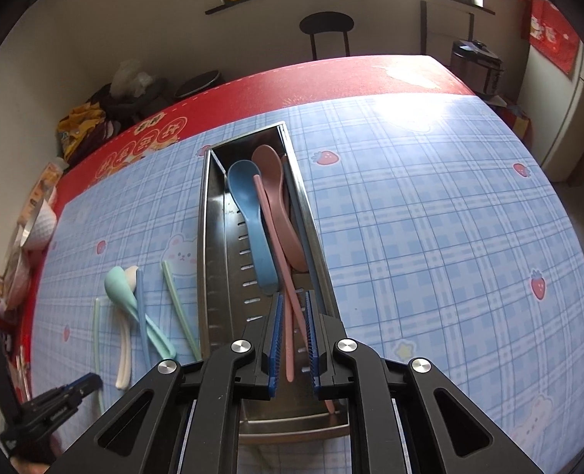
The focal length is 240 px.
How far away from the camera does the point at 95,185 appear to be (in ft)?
1.274

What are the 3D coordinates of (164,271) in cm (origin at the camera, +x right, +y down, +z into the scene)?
(-13.2, 3.5, 21.9)

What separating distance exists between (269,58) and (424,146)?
41.96 inches

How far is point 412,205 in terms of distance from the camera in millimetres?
202

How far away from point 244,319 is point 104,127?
100.6 centimetres

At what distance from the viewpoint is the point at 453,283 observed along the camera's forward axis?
160 mm

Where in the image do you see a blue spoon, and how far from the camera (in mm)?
[250,220], 210 mm

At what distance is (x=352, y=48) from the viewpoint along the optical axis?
872 millimetres

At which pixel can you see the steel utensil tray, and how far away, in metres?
(214, 258), 0.194 metres

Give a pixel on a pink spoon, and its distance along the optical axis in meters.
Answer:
(277, 196), 0.213 meters

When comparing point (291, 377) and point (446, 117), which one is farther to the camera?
point (446, 117)

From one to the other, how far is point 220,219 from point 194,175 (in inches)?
4.30

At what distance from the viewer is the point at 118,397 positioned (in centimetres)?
16.4

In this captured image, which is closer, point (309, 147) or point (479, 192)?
point (479, 192)

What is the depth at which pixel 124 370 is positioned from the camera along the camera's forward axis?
171 mm

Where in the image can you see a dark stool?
(327, 28)

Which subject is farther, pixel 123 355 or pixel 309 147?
pixel 309 147

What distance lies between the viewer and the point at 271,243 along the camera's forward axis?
0.645 ft

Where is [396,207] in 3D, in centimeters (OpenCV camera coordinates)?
(9.7, -2.8, 20.5)

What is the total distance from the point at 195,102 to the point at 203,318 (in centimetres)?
47.9

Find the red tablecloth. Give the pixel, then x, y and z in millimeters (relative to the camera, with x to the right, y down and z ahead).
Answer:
(296, 86), at (8, -268, 361)

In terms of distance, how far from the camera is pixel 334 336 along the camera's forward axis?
79mm
